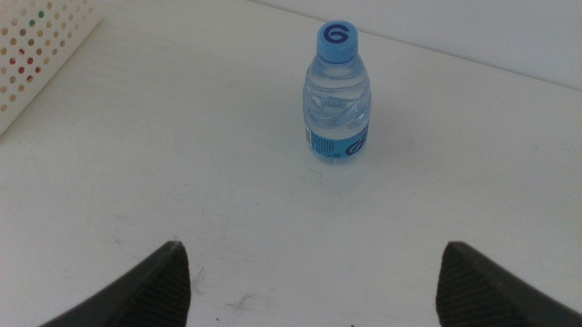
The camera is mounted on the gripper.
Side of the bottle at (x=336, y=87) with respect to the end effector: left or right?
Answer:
right
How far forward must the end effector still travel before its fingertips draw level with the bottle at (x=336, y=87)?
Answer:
249 mm
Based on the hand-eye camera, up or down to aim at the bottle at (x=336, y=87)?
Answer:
up
